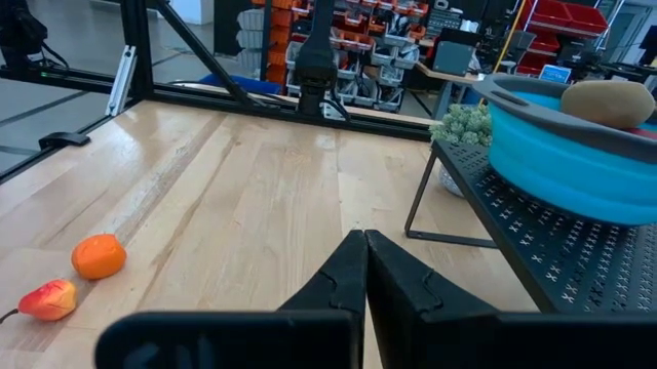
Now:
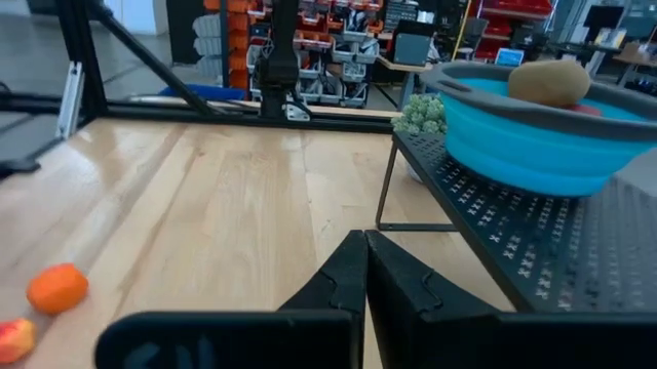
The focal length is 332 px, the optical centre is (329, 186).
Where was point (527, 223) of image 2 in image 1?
[571, 247]
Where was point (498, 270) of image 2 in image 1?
[539, 291]
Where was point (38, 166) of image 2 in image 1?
[88, 140]
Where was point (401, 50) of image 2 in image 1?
[442, 58]
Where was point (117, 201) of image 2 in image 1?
[156, 180]
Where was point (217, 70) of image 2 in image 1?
[255, 63]
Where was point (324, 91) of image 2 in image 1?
[359, 93]
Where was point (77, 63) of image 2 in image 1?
[131, 46]
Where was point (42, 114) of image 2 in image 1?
[93, 92]
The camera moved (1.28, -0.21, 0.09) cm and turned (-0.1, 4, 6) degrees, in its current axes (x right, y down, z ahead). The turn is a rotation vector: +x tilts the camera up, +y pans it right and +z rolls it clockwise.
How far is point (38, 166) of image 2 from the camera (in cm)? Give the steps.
Same point in image 1: (88, 140)
Lens distortion: small
Without the rotation = (88, 140) rotated by (0.1, -4, -6) degrees = (47, 165)
Parallax in x = 47 − 38 = 9 px, too small to triangulate
Estimated depth ≈ 48.6 cm
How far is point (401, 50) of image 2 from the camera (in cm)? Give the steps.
Same point in image 1: (442, 58)
Lens distortion: small
Without the rotation = (442, 58) rotated by (0.1, -4, -6) degrees = (403, 50)
Parallax in x = 403 − 401 = 2 px, too small to triangulate
Estimated depth ≈ 220.2 cm
